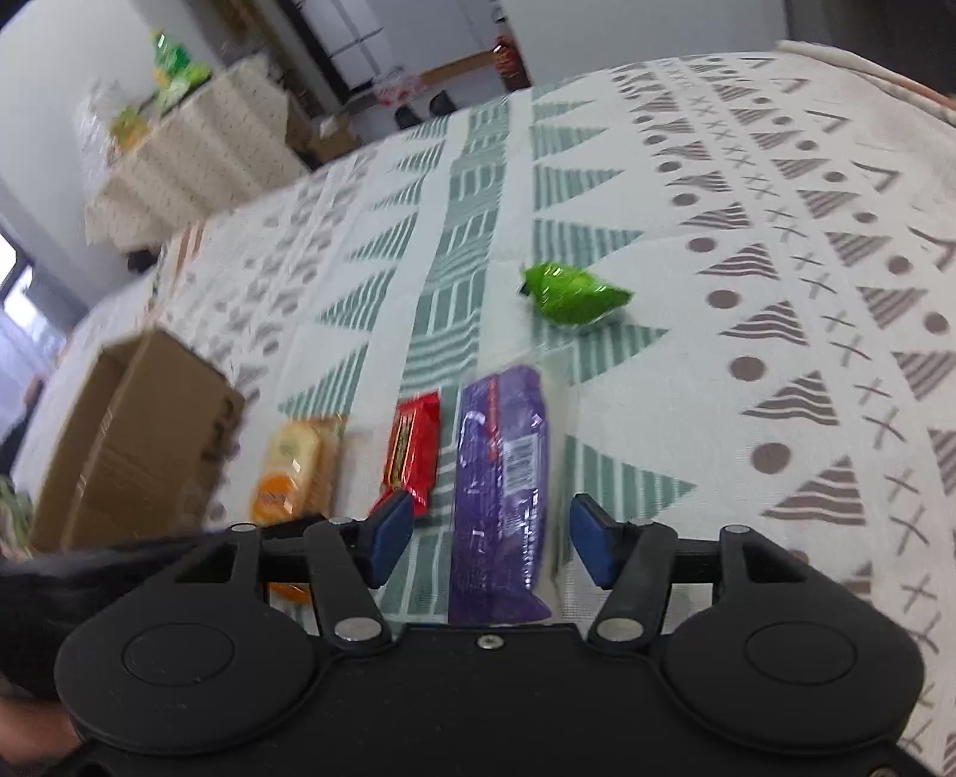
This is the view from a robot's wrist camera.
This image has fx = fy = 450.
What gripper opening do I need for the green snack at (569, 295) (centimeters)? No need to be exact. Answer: 3
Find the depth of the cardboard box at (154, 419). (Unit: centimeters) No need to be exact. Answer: 23
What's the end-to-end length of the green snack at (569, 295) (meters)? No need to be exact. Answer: 0.05
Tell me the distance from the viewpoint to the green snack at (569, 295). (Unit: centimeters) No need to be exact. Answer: 21
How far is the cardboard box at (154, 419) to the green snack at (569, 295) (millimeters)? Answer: 264
